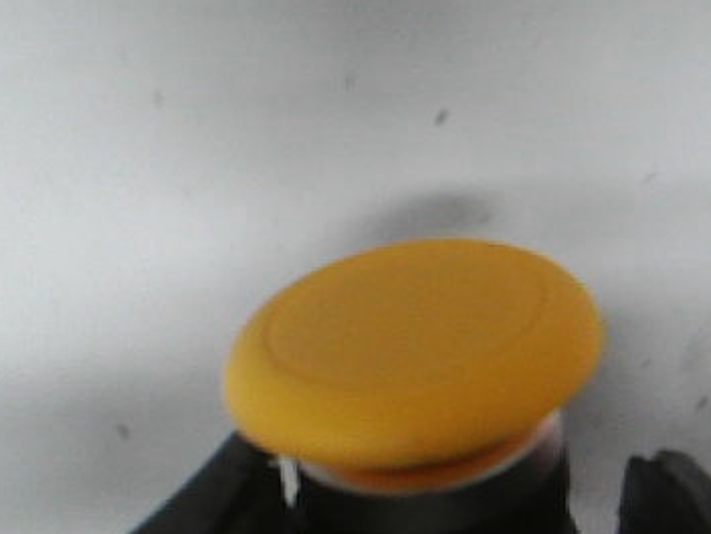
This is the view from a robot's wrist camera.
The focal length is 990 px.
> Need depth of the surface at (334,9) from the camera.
The depth is 13.8cm.
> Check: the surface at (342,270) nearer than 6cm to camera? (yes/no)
No
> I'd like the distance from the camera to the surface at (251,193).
Roughly 14.5cm.
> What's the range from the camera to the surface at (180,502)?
Approximately 10.2cm.
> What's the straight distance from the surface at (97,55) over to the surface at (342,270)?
approx 4.6cm
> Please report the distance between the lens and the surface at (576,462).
That's 15.4cm.
